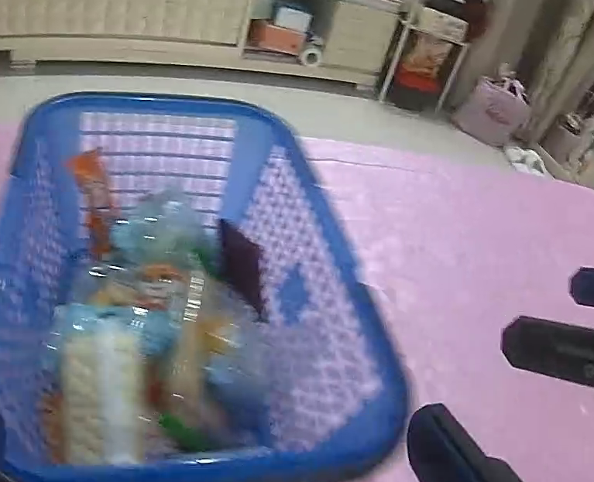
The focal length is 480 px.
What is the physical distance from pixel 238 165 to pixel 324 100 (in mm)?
1443

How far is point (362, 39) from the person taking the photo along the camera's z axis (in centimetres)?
169.5

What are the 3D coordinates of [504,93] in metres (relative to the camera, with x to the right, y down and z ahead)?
(0.880, -0.604, 1.774)

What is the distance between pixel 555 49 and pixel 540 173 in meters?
0.57

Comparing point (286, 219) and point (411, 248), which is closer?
point (286, 219)

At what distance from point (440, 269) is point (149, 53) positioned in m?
1.35

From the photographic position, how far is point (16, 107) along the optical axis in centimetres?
118.8

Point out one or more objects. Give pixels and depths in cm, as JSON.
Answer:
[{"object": "orange stick pack", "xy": [94, 190], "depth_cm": 30.7}, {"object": "light blue packet", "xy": [111, 323], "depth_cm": 27.1}, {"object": "dark flat packet", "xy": [245, 265], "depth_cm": 33.5}, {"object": "cracker pack", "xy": [97, 393], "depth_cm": 24.0}, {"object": "blue basket", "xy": [358, 364], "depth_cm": 22.3}, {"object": "pink-covered desk", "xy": [468, 242], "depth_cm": 54.5}]

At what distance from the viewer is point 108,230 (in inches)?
12.48

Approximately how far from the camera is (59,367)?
0.813 feet

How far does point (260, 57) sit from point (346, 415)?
1607 mm

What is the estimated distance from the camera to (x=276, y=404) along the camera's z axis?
0.29 metres

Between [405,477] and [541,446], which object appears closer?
[405,477]

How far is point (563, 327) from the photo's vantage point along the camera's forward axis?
14.7 cm

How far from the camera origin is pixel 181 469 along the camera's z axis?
0.15 m

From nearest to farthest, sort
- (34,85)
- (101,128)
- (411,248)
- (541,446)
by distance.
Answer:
(101,128) → (541,446) → (411,248) → (34,85)

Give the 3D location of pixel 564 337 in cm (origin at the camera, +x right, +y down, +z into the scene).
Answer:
(9.5, 3.1, 14.4)

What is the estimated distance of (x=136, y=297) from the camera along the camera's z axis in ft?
0.95
